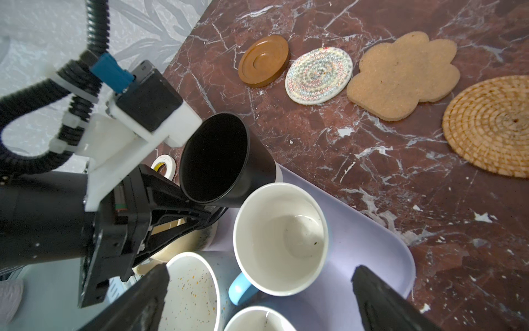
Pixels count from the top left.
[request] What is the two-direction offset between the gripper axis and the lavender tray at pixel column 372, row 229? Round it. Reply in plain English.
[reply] The in-plane displacement from the gripper axis to the lavender tray at pixel column 372, row 229 amounts to 13 centimeters to the right and 7 centimeters down.
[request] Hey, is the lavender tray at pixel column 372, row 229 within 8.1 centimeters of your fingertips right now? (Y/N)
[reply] N
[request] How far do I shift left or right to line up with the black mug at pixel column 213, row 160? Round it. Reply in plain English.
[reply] For the fingers to line up with the black mug at pixel column 213, row 160, the hand should shift 5 centimeters to the left.
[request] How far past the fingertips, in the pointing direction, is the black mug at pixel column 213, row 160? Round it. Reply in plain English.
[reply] Moving straight along its axis, the tool tip reaches the level of the black mug at pixel column 213, row 160 after 15 centimeters.
